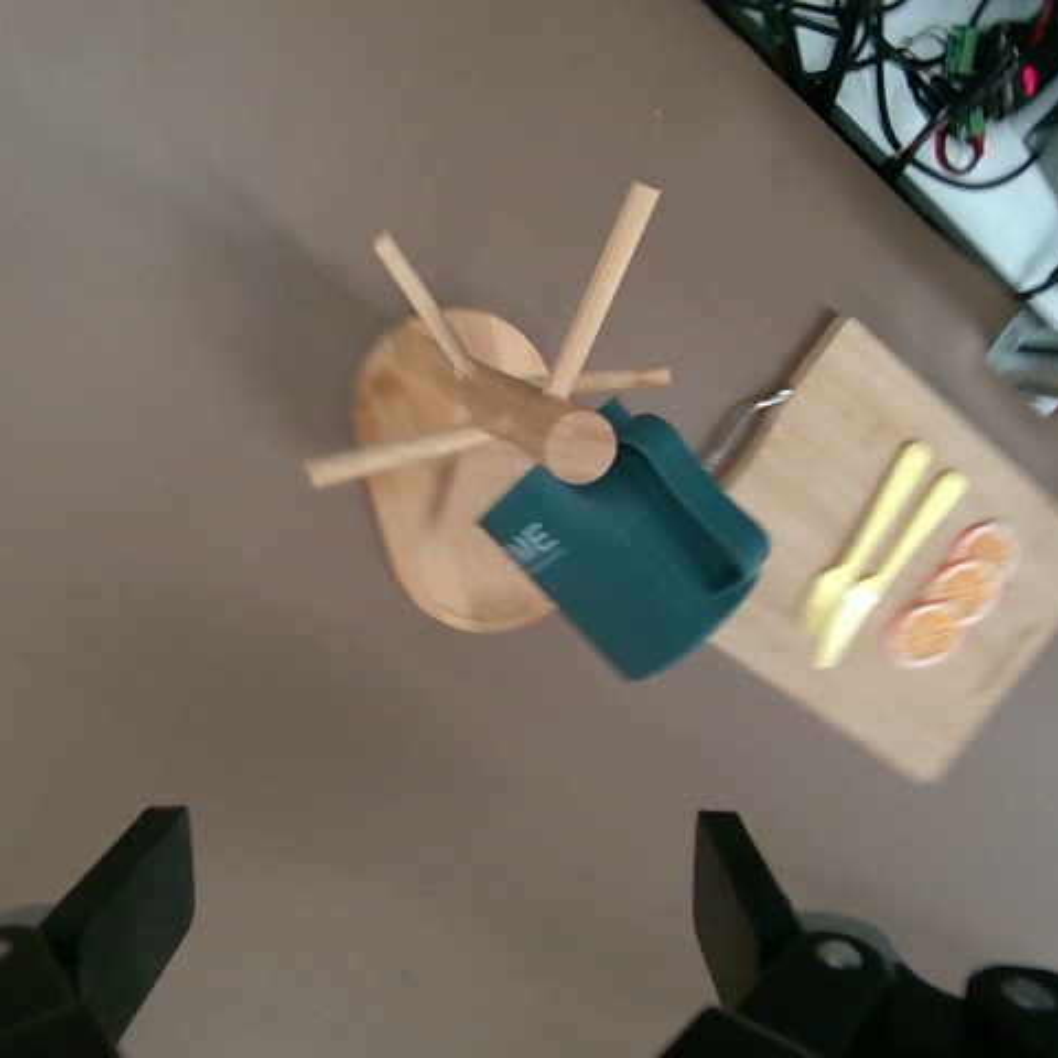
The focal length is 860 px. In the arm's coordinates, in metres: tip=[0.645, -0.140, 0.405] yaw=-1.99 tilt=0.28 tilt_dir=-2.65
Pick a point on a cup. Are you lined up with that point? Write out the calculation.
Cup: pixel (635, 565)
Spot straight below the gripper: (336, 479)
Offset right in the image ≈ 0.102 m
Offset up in the image ≈ 0.006 m (as if seen from straight overhead; perspective puts the point's pixel below the landing spot)
Image right, in the arm's axes = (cos(yaw), sin(yaw)) = (cos(-1.99), sin(-1.99)) = (-0.407, -0.913)
Image up, in the arm's axes = (-sin(yaw), cos(yaw)) = (0.913, -0.407)
Move = offset right × image right + offset up × image up = 0.102 × (-0.407, -0.913) + 0.006 × (0.913, -0.407) = (-0.036, -0.096) m
Goal = tip + move = (0.645, -0.140) + (-0.036, -0.096) = (0.609, -0.236) m
Length of the move = √((-0.036)² + (-0.096)²) = 0.103 m
Lined up (within 0.02 m)? 0.103 ≥ 0.02, so no
